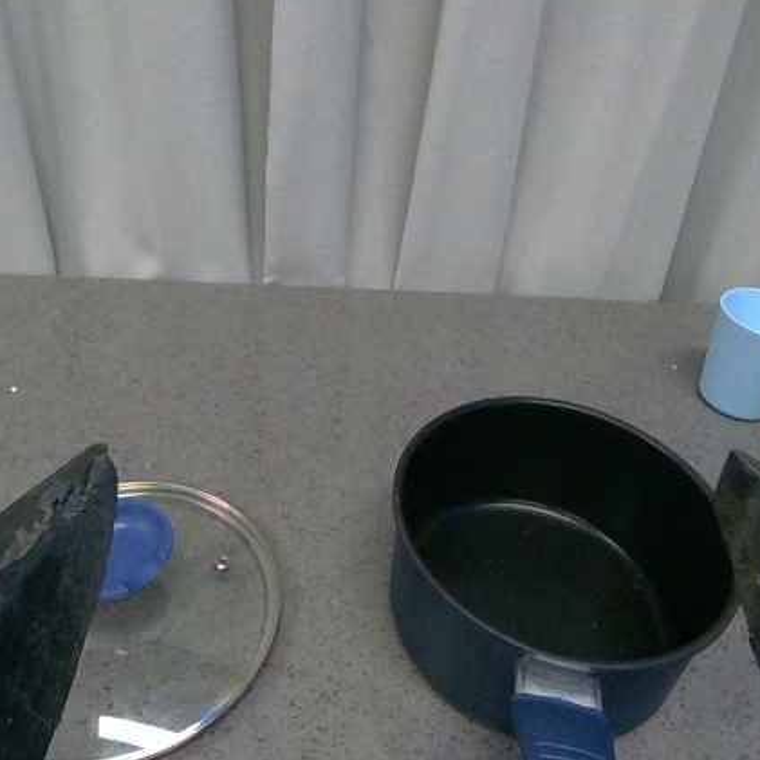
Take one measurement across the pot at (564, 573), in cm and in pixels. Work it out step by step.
Real span ≈ 16.1 cm
Opposite edges: (406, 446), (678, 676)
Span in pixels = √((678 − 406)² + (676 − 446)²) = 356 px
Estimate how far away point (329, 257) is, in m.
0.676
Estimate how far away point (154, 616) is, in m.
0.386
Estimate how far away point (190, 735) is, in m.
0.331
